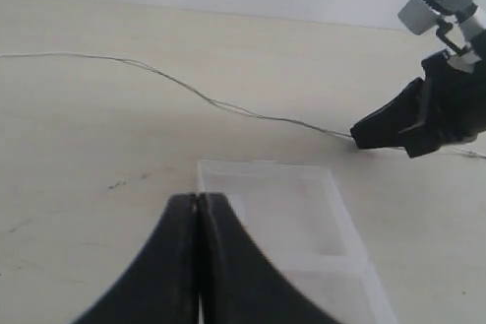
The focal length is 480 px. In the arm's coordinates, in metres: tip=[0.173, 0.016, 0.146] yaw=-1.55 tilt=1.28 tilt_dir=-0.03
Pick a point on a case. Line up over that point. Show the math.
Case: at (292, 211)
Where the gripper would land: below the image
Error right in the image ≈ 0.105 m
Error up in the image ≈ 0.172 m
Image right, in the arm's axes = (cos(yaw), sin(yaw)) = (cos(-1.55), sin(-1.55)) = (0.021, -1.000)
Image up, in the arm's axes = (-sin(yaw), cos(yaw)) = (1.000, 0.021)
Move = error right · image right + error up · image up = 0.105 · (0.021, -1.000) + 0.172 · (1.000, 0.021) = (0.174, -0.101) m
Target = tip + move = (0.173, 0.016) + (0.174, -0.101) = (0.347, -0.085) m
Distance to move = √(0.174² + (-0.101)²) = 0.201 m
Lined up already (within 0.02 m)? 0.201 ≥ 0.02, so no
